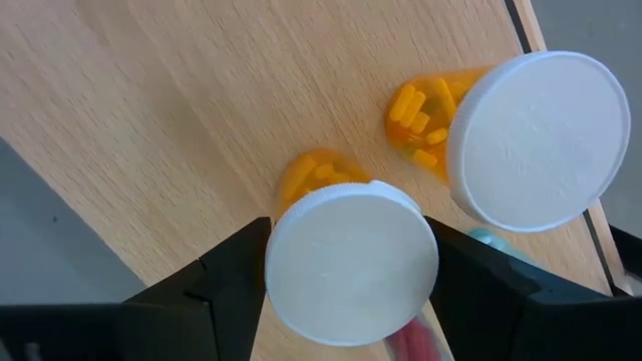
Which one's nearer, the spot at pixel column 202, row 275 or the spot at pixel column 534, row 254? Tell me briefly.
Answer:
It looks like the spot at pixel column 202, row 275 is nearer.
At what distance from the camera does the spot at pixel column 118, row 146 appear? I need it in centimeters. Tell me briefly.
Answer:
Close to 12.9 centimetres.
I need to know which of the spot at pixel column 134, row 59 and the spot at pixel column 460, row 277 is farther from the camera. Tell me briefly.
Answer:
The spot at pixel column 134, row 59 is further.
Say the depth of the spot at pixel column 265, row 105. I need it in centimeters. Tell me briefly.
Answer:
Roughly 13.1 centimetres.
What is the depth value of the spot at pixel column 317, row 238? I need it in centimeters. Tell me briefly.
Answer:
The depth is 7.8 centimetres.
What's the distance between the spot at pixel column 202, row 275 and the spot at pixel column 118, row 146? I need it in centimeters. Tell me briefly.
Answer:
Somewhere around 9.0 centimetres.
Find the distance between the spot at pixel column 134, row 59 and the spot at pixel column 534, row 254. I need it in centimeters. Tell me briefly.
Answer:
roughly 20.0 centimetres
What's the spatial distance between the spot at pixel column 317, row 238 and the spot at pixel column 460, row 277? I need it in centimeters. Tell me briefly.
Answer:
roughly 3.7 centimetres
